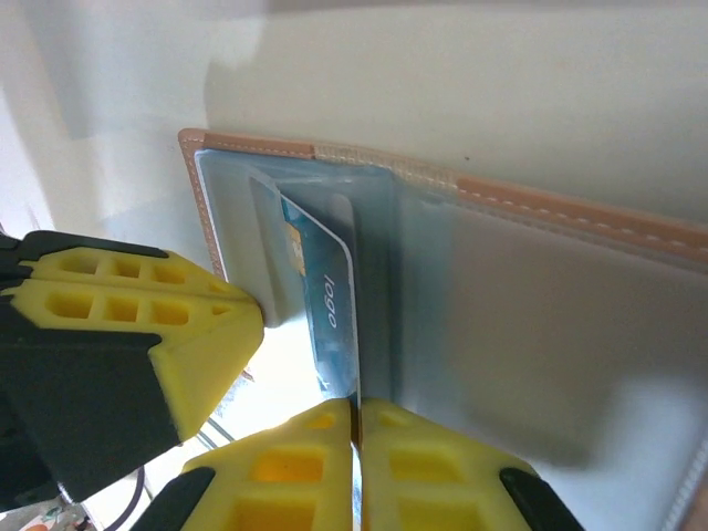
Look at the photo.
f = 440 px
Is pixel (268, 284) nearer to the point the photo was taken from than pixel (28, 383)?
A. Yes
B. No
B. No
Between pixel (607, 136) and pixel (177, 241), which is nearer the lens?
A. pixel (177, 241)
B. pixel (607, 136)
B. pixel (607, 136)
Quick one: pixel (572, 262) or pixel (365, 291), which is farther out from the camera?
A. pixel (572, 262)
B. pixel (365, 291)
B. pixel (365, 291)
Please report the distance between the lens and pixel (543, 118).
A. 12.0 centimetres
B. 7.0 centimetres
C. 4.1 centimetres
B. 7.0 centimetres
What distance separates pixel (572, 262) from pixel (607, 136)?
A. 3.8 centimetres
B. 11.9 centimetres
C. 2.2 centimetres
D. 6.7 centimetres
C. 2.2 centimetres
